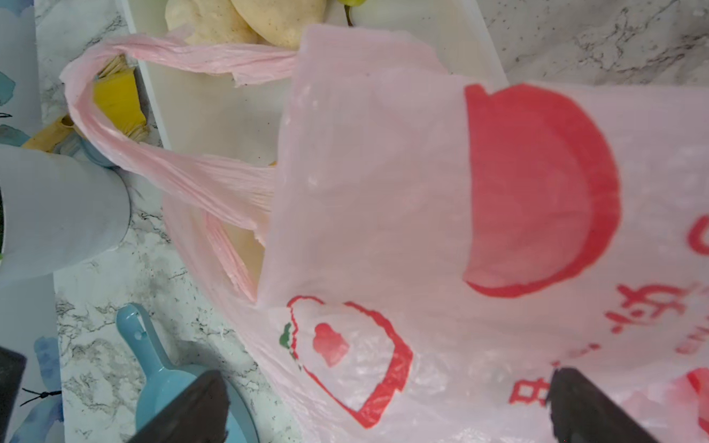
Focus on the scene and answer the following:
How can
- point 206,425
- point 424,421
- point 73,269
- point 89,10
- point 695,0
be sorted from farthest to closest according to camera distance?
point 73,269
point 89,10
point 695,0
point 424,421
point 206,425

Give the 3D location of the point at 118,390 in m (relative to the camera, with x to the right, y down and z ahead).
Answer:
(-0.273, 0.181, 0.457)

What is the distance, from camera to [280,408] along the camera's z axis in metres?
0.359

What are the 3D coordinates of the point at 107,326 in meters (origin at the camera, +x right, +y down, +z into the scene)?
(-0.289, 0.112, 0.456)

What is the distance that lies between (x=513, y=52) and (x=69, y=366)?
0.602 m

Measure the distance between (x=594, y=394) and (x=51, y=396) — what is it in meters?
0.688

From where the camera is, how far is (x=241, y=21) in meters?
0.282

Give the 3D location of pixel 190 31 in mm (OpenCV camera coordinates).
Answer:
(-125, -137, 274)

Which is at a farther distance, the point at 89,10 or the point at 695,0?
the point at 89,10

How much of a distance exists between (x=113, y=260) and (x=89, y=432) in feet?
0.675

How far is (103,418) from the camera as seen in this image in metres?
0.471

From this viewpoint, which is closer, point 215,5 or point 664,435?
point 664,435

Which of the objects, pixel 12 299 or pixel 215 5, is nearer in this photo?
pixel 215 5

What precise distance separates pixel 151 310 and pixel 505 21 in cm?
44.0

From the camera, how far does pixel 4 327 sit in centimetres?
50.3

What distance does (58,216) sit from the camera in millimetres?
348

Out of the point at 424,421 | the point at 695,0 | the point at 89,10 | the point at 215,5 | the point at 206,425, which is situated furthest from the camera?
the point at 89,10

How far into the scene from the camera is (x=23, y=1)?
1.681 feet

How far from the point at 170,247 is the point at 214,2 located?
240 mm

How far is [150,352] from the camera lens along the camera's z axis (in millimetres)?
382

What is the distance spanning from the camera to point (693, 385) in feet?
0.482

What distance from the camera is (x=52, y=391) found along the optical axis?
55.0 centimetres

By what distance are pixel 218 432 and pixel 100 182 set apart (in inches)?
15.39
